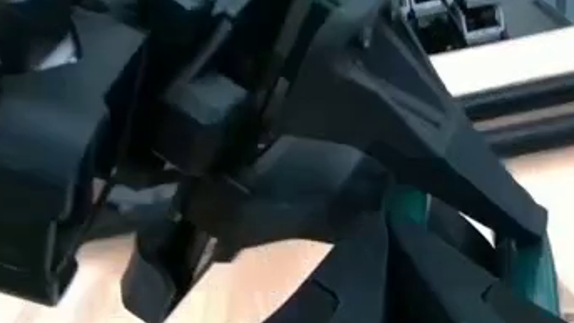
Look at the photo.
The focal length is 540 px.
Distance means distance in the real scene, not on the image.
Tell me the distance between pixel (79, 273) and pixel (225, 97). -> roughly 34.0 centimetres
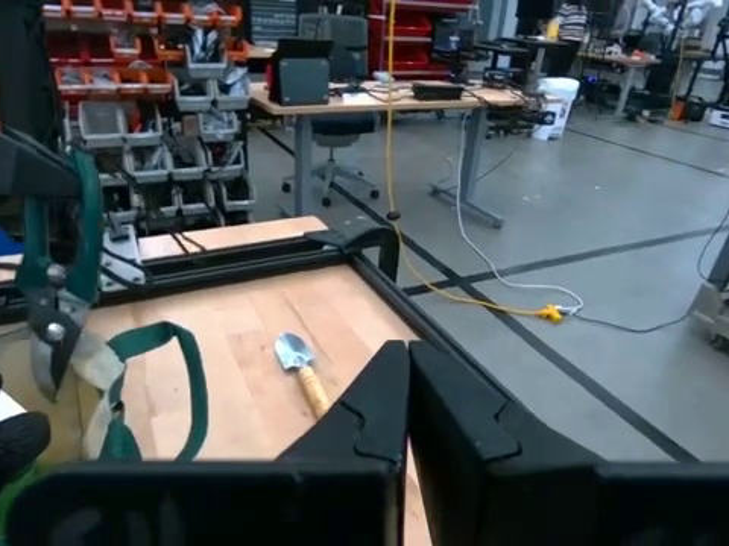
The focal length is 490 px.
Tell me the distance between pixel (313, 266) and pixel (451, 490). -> roughly 65.1 centimetres
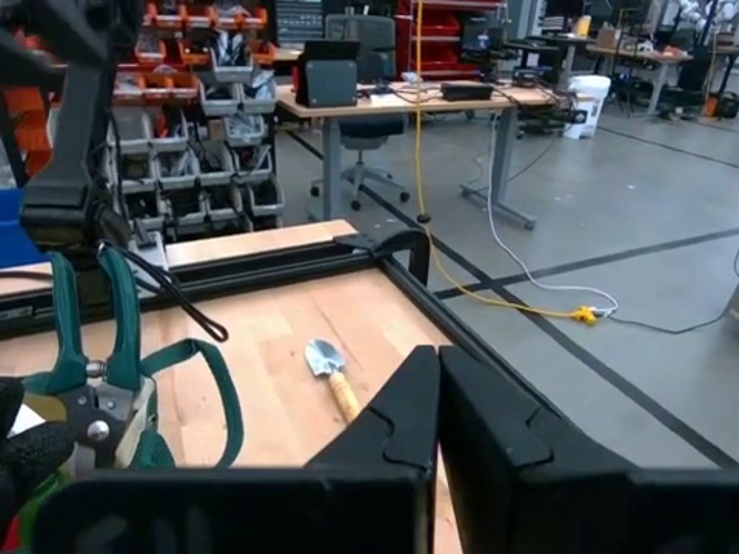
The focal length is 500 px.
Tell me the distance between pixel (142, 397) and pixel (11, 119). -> roughly 244.8 centimetres
